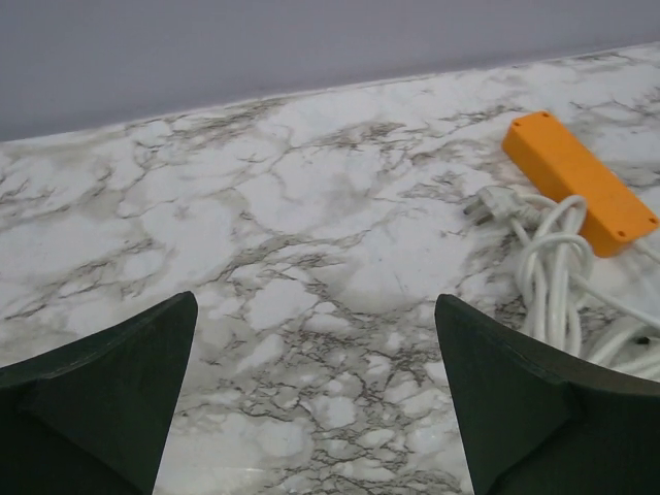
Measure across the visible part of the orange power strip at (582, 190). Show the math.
Actual size: about 15.9 cm
Opposite edges: (513, 121), (632, 240)
Size in the image = sqrt((632 - 513)^2 + (240 - 121)^2) = 168 px
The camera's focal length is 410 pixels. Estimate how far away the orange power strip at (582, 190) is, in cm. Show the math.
Depth = focal length * actual size / size in the image = 410 * 15.9 / 168 = 38.8 cm
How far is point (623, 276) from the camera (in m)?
0.35
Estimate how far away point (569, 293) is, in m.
0.32
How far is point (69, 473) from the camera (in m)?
0.08
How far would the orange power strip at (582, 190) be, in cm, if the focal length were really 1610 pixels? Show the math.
Depth = focal length * actual size / size in the image = 1610 * 15.9 / 168 = 152.4 cm
